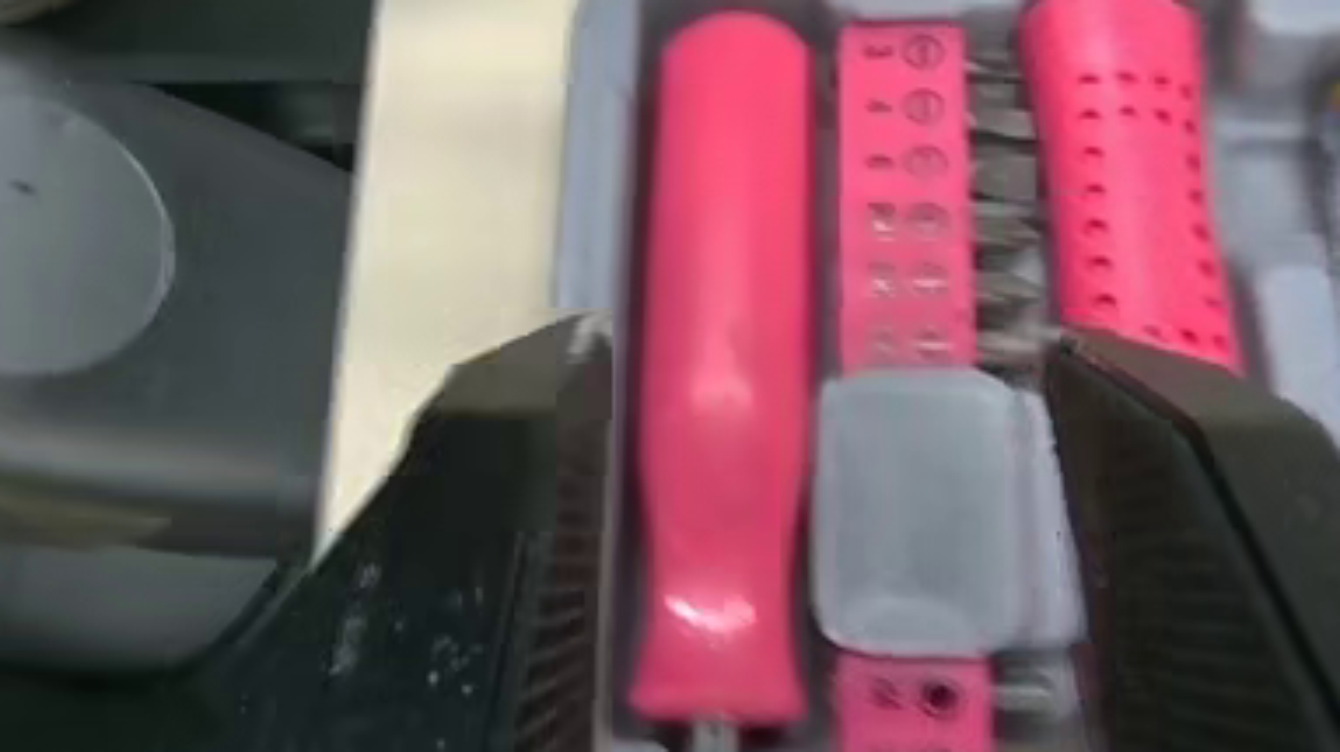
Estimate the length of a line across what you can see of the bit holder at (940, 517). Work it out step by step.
Physical span ≈ 3.2 cm
Edges: (933, 368), (948, 655)
Span in the image = √((948 - 933)² + (655 - 368)²) = 287 px
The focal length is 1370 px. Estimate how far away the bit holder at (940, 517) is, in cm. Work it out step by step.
Distance = focal length · physical span / span in the image = 1370 · 3.2 / 287 = 15.3 cm
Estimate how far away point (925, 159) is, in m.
0.17
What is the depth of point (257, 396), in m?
0.29
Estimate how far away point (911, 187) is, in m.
0.17
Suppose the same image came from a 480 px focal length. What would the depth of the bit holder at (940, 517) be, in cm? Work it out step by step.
Distance = focal length · physical span / span in the image = 480 · 3.2 / 287 = 5.4 cm
